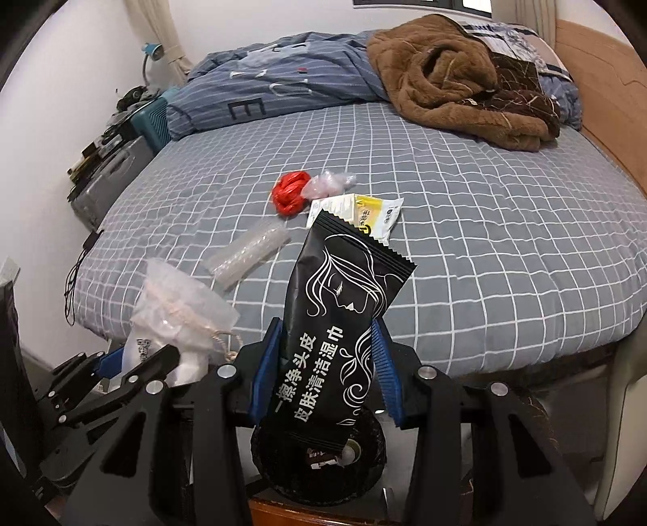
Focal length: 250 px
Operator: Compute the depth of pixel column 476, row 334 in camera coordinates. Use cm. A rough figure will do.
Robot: 26 cm
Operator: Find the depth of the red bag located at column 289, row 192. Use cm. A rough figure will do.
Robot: 40 cm
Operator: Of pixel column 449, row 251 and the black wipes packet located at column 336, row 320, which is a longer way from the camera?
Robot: Pixel column 449, row 251
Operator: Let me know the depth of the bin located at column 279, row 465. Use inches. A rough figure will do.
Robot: 17 in
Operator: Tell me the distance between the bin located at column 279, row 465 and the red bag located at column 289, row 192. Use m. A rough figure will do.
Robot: 0.60 m
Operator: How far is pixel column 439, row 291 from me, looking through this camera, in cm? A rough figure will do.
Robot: 29 cm
